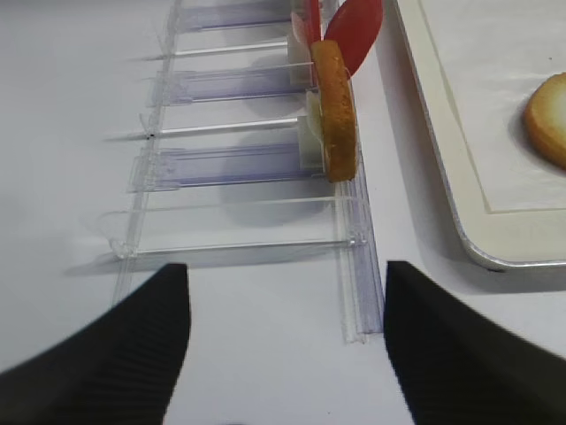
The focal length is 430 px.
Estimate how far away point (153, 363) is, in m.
0.090
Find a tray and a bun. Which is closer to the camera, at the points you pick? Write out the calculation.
Tray: at (519, 239), depth ~ 31.7 cm
Bun: at (339, 115), depth ~ 26.6 cm
Comparison: 26.6 < 31.7
Answer: bun
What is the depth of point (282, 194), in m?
0.360
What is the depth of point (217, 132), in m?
0.403
